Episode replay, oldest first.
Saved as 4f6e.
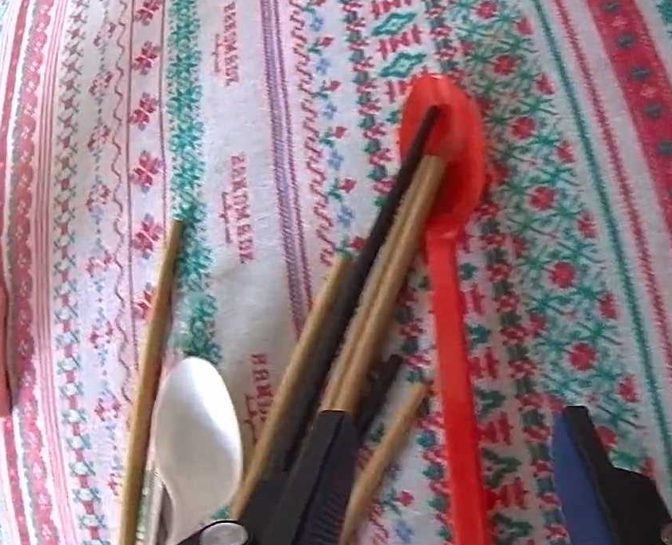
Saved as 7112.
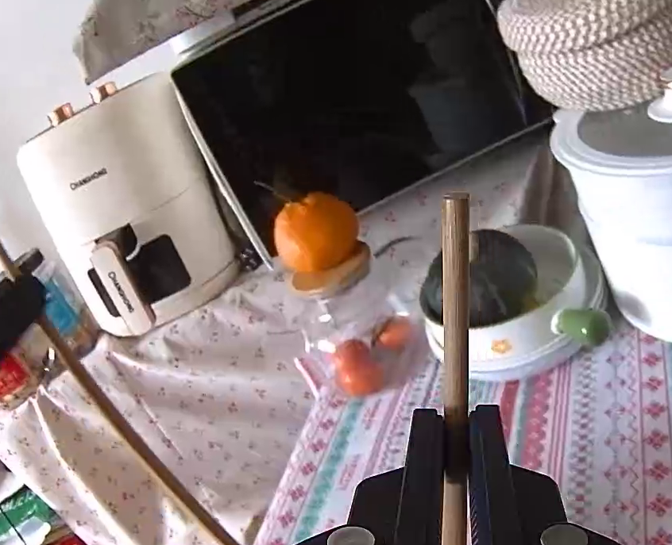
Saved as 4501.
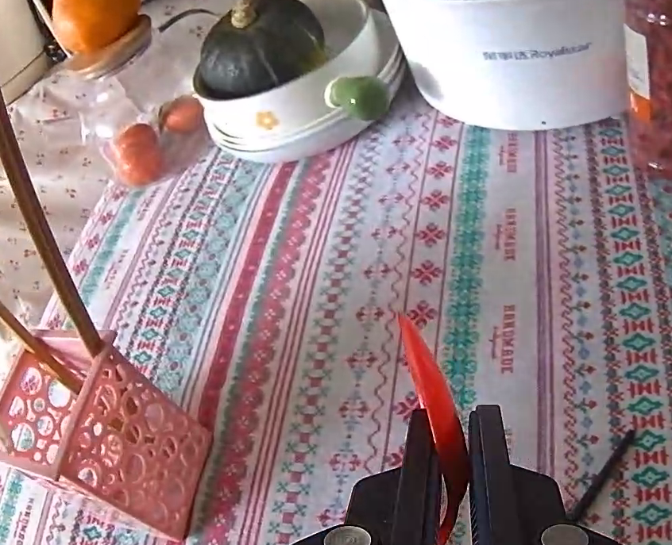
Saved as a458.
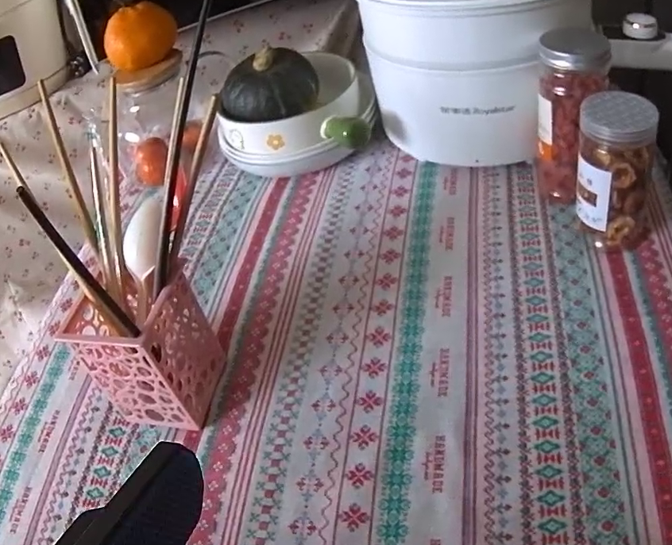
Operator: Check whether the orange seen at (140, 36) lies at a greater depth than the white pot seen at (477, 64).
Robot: yes
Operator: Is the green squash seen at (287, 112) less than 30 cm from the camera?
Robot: no
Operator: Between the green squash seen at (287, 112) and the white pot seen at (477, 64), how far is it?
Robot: 20.0 cm
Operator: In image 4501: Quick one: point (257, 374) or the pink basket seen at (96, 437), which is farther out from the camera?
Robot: point (257, 374)
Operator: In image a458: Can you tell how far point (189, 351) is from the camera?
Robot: 39.9 cm
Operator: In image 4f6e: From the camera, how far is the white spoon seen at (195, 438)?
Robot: 19.8 cm
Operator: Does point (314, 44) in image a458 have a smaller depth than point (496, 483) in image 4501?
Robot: no
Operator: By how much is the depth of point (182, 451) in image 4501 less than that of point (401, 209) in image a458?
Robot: 22.8 cm
